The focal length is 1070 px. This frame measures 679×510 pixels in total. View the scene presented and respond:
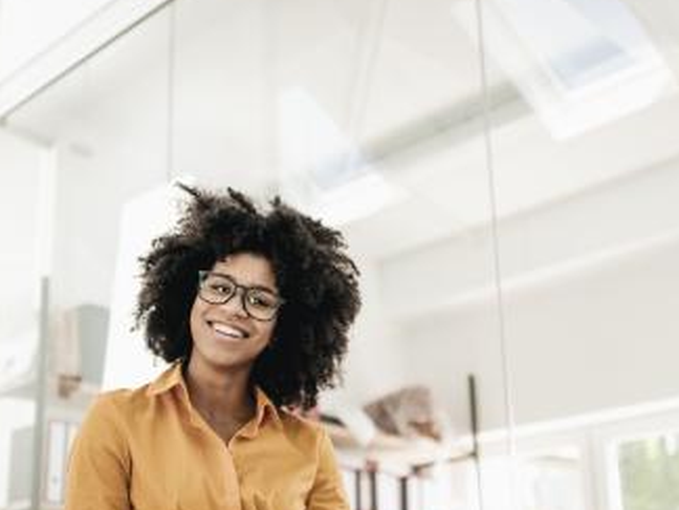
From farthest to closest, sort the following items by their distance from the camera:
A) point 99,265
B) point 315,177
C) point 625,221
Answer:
point 99,265 > point 315,177 > point 625,221

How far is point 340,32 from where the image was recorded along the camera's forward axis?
119 inches

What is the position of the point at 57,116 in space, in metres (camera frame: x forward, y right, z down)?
(3.78, -1.01, -0.49)

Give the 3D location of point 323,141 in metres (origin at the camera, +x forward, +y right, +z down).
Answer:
(2.95, -0.05, -0.31)

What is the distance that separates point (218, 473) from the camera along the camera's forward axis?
1.38m

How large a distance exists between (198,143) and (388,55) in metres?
0.69

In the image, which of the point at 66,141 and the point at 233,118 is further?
the point at 66,141

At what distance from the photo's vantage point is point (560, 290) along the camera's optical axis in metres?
2.46

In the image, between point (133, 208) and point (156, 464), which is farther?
point (133, 208)

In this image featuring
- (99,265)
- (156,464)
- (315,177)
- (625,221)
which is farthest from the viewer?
(99,265)

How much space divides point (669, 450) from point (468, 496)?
0.43 m

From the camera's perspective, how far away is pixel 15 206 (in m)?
3.79

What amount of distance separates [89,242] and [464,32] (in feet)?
4.92

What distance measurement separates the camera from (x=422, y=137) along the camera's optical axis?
2.75 meters

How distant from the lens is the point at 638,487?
7.53ft

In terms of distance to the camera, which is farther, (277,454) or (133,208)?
(133,208)

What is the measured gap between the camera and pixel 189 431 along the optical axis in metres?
1.42

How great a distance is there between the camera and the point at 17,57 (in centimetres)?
381

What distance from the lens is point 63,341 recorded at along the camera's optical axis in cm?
352

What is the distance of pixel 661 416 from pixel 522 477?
0.32m

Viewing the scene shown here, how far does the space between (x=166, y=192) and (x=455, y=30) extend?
1030 millimetres

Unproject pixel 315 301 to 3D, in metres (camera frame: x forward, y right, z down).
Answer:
(1.66, -0.04, 0.07)

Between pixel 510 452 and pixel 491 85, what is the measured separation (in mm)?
922
